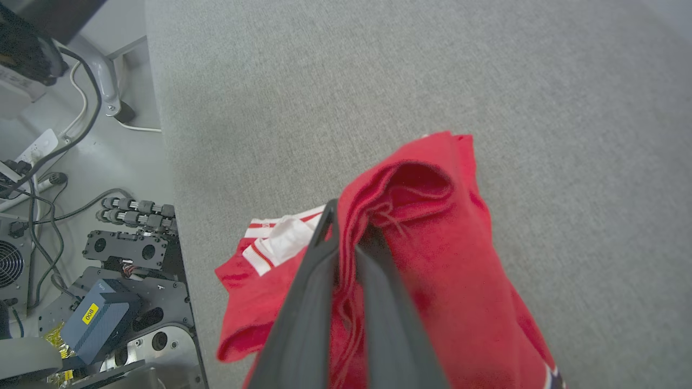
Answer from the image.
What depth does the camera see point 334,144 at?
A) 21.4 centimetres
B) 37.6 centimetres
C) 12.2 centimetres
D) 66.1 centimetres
A
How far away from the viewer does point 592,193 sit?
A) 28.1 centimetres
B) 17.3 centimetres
B
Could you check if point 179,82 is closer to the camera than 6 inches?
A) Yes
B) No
B
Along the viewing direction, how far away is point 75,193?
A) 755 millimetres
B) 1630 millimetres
A
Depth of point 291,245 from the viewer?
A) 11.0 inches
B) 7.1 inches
B
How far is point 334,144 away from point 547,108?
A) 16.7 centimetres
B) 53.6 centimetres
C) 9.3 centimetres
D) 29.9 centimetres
A
